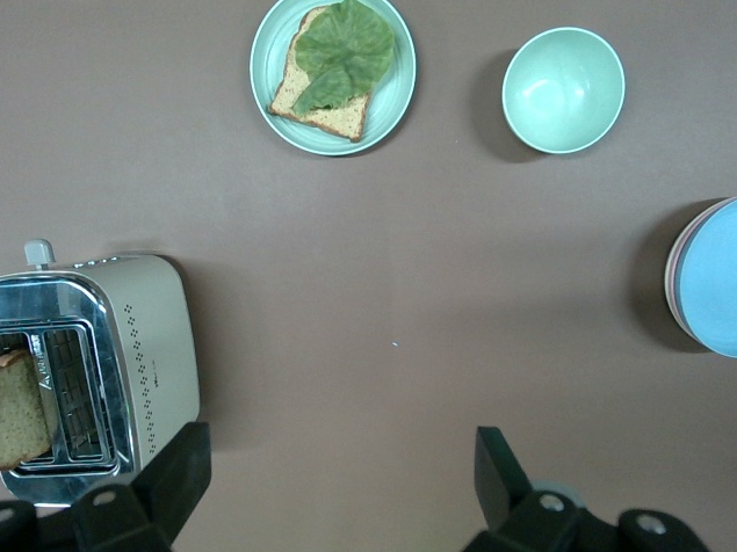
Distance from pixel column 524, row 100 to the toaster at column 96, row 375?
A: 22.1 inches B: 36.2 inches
A: 22.1 inches
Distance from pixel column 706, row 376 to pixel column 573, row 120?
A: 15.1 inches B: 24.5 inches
A: 15.1 inches
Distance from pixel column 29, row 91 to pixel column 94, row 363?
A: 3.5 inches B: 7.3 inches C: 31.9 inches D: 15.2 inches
D: 15.2 inches
